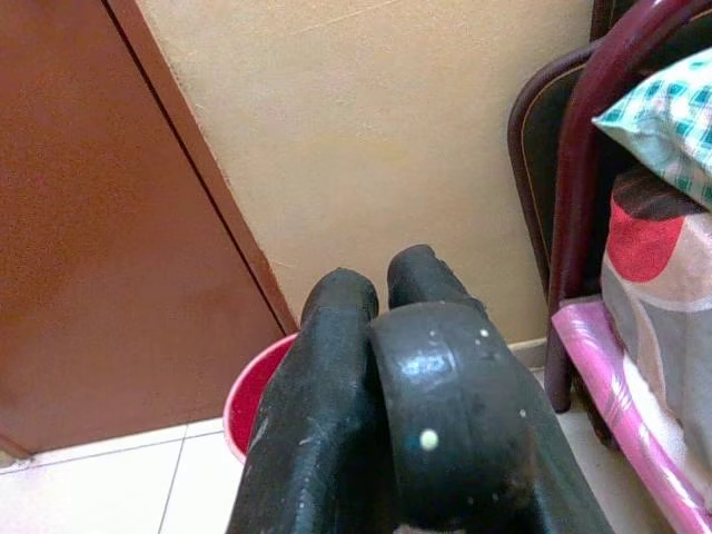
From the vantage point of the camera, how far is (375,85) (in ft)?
1.843

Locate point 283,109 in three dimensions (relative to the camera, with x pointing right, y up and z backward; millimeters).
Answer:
(-93, 192, -580)

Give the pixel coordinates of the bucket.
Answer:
(253, 392)

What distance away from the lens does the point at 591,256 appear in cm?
58.9

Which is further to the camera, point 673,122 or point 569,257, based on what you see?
point 569,257

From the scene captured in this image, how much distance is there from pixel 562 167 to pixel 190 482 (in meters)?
0.908

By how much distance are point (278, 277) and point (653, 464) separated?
0.566 m

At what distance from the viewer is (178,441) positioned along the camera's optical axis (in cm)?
101.7

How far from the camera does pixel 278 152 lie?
0.621 m

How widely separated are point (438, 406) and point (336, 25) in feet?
1.768

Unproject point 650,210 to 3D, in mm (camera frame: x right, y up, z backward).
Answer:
(283, 46, -433)

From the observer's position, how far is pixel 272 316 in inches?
32.87

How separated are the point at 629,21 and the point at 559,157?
14.4 centimetres

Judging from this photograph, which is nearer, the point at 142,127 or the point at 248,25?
the point at 248,25

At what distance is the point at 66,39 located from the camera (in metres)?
0.516

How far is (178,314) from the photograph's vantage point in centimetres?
81.9

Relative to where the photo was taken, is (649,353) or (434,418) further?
(649,353)

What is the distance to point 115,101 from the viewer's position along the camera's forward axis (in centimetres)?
56.6
